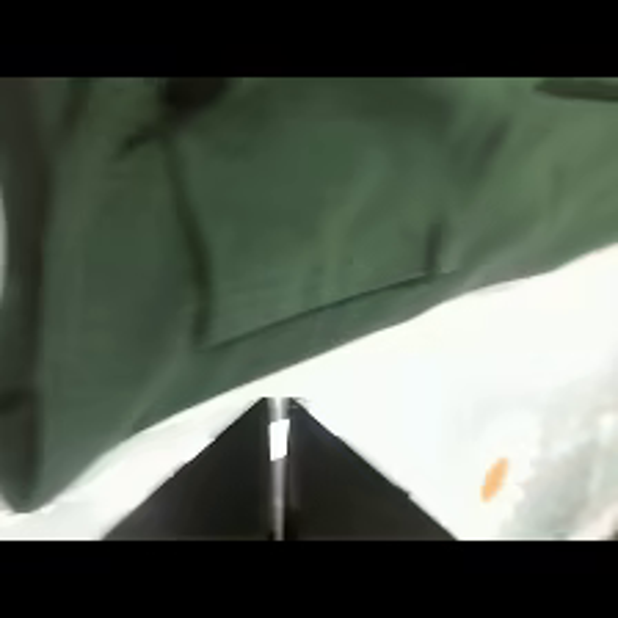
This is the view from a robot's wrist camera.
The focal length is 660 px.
Estimate depth: the spot at 577,420.
That's 58.5 cm.
Identify whichever of the spot at 580,321 and the spot at 249,302 lies farther from the camera.
Farther: the spot at 580,321
Need depth of the spot at 357,384 from the camera.
I'd estimate 36.4 cm.
